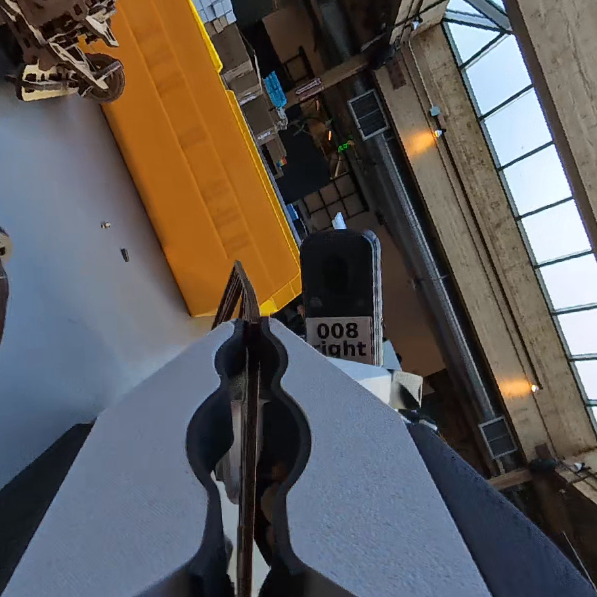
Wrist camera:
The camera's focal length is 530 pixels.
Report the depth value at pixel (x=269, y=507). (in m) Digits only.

0.217

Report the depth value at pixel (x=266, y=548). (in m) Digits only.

0.257

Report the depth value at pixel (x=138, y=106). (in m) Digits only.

0.457

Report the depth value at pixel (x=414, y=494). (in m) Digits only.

0.079

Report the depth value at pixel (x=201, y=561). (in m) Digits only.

0.066

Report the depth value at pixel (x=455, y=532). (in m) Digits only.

0.073

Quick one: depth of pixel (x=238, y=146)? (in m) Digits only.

0.444

